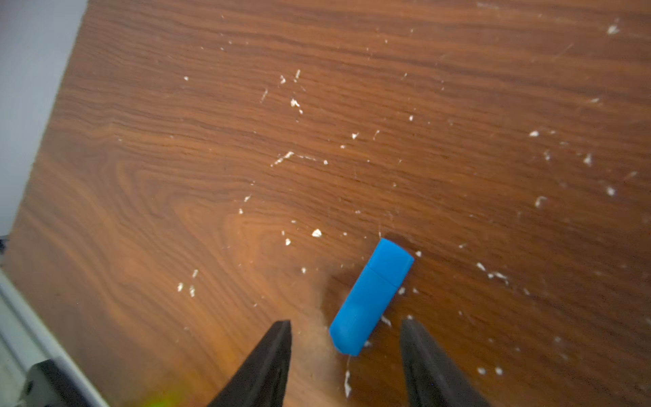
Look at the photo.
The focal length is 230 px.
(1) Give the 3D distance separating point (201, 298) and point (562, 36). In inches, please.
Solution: ~9.0 inches.
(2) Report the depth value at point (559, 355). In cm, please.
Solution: ~8.6 centimeters.
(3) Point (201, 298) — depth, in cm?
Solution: ~14.6 centimeters.
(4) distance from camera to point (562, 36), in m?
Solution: ~0.099 meters.
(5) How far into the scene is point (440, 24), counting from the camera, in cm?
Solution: ~11.7 centimeters.
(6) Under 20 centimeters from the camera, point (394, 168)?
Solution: Yes.
